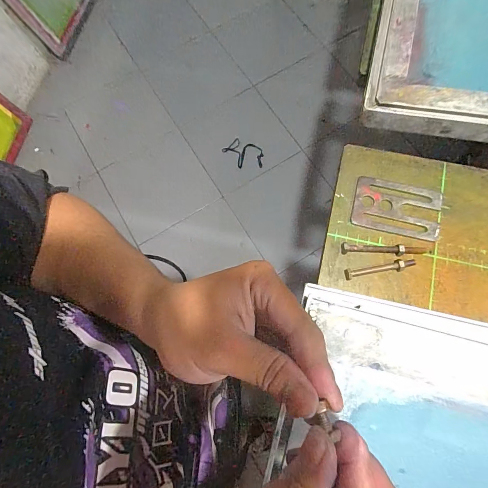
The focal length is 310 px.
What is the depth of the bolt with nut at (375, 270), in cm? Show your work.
Endpoints: (344, 275), (415, 262)
Actual size ≈ 6.5 cm
Size in pixels = √((415 − 344)² + (275 − 262)²) = 72 px
Distance from the camera = focal length × actual size / size in pixels = 310 × 6.5 / 72 = 28.0 cm
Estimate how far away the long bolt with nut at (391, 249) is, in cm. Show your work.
Endpoints: (340, 248), (431, 251)
Actual size ≈ 8.3 cm
Size in pixels = √((431 − 340)² + (251 − 248)²) = 91 px
Distance from the camera = focal length × actual size / size in pixels = 310 × 8.3 / 91 = 28.3 cm
